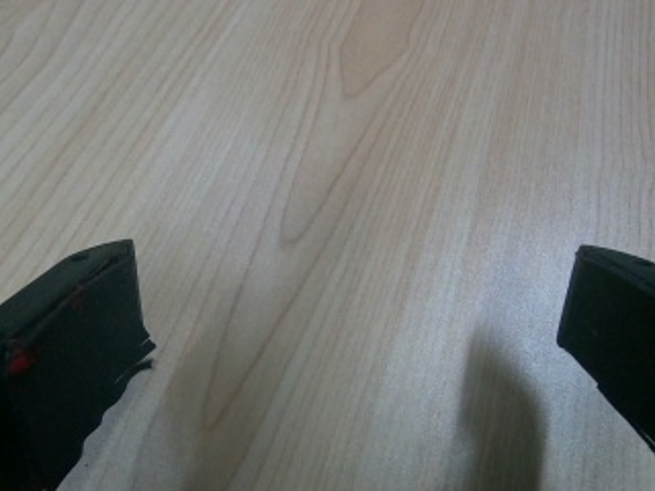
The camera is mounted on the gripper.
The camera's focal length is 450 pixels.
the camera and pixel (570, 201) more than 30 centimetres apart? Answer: No.
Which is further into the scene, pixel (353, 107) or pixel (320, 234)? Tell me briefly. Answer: Pixel (353, 107) is deeper.
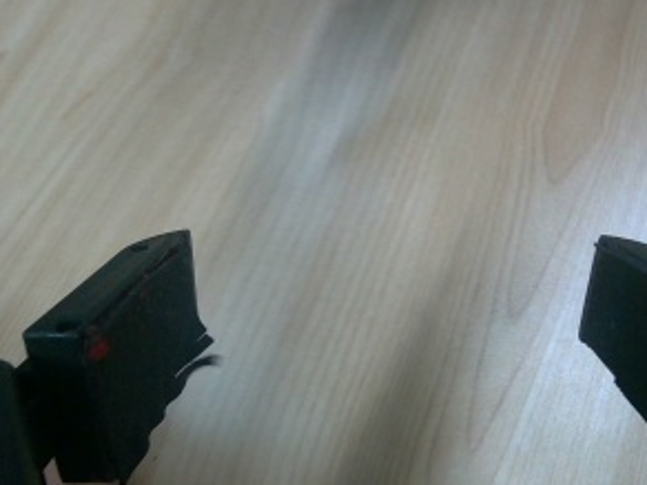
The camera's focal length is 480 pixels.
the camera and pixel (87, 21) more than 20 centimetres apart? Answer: Yes.
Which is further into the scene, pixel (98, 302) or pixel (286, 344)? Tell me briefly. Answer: Pixel (286, 344) is deeper.
